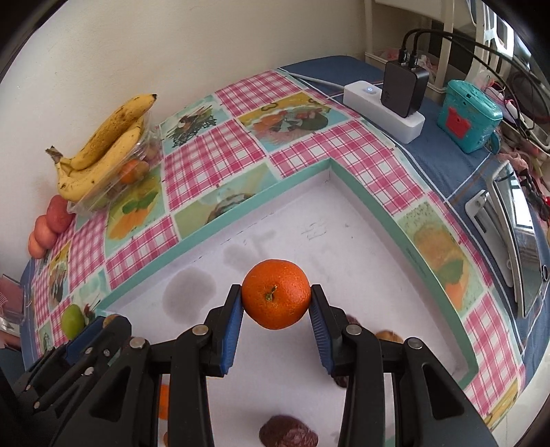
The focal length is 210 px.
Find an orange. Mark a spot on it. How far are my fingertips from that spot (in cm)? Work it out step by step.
Where the fingertips would meet: pixel (275, 294), depth ≈ 12.9 cm
Orange: pixel (276, 294), depth ≈ 9.9 cm
Forward = object depth − fingertip depth = 9.9 − 12.9 = -3.0 cm
Right of the fingertips ≈ 0.0 cm
Down from the fingertips ≈ -0.9 cm
Straight-line distance = √(forward² + right² + down²) = √((-3.0)² + 0.0² + (-0.9)²) = 3.1 cm
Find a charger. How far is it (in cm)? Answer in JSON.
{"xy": [388, 103], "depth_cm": 18.9}
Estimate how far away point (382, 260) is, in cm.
15.7
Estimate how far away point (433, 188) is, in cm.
17.5
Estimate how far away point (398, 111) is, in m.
0.19
